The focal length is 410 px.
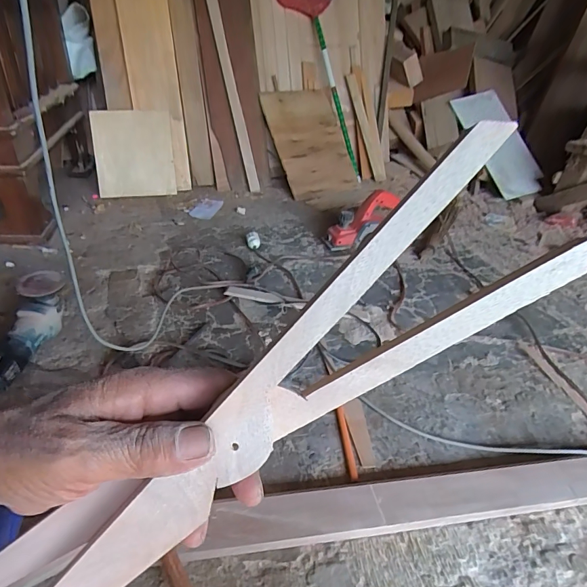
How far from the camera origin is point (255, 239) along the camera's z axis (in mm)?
1192

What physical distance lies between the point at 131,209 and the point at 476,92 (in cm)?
147.1

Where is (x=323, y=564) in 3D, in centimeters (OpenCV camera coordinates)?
(3.8, 35.6, 51.0)

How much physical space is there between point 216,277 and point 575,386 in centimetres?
81.6

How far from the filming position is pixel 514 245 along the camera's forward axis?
139.1cm

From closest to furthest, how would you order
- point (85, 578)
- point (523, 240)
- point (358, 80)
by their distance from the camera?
point (85, 578) < point (523, 240) < point (358, 80)

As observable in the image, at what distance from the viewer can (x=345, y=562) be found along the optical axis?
0.515 metres

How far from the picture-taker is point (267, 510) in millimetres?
525

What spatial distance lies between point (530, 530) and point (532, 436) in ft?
0.611

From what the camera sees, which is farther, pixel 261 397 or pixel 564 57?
pixel 564 57

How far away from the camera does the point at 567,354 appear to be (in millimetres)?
939

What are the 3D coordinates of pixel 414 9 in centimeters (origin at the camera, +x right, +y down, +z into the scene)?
(56.1, -134.3, 218.4)

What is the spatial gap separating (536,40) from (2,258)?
233.9cm

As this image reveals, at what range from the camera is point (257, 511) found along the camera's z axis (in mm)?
524

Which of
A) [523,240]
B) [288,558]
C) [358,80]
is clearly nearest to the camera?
[288,558]

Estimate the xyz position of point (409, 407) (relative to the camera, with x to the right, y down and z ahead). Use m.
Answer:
(0.206, 0.212, 0.754)

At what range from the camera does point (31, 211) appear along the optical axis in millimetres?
1091

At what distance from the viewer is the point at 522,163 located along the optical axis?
1846 millimetres

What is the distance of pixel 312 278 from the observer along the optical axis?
3.594 feet

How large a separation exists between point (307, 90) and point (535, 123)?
0.953 m

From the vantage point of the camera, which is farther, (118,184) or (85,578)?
(118,184)

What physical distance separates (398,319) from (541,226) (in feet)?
2.656
